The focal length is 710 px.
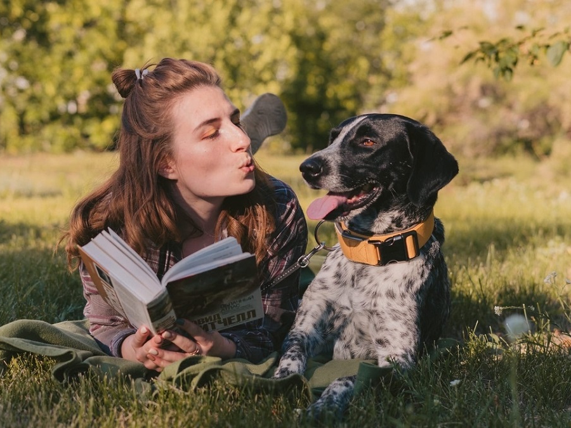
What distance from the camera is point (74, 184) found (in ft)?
28.6

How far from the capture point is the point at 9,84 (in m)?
13.7

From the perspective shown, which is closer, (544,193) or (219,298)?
(219,298)

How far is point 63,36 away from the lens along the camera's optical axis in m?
13.3

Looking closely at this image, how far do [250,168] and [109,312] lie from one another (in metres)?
0.88

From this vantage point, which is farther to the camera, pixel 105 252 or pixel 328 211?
pixel 328 211

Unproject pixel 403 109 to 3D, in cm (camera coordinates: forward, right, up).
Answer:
(1143, 188, 168)

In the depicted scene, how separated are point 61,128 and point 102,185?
11.4 metres

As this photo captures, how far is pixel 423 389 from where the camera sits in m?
2.53

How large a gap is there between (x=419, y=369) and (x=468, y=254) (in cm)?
259

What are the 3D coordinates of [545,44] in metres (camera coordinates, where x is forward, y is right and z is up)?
(4.28, 1.56, 1.02)

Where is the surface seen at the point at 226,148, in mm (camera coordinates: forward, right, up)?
(3052, -253, 279)

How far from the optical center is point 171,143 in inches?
122

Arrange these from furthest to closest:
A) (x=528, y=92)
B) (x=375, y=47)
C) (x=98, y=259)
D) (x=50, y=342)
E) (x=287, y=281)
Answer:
(x=375, y=47)
(x=528, y=92)
(x=287, y=281)
(x=50, y=342)
(x=98, y=259)

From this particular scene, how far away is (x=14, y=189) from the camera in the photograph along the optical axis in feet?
26.9

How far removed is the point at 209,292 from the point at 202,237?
101 centimetres

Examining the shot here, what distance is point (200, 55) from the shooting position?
13006 mm

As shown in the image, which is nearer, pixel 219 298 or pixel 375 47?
pixel 219 298

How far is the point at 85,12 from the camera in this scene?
13.6m

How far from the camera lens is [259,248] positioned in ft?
10.9

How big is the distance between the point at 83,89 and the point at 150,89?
10901 mm

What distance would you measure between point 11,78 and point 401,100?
7.49 m

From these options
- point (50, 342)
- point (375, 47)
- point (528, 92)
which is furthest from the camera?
point (375, 47)
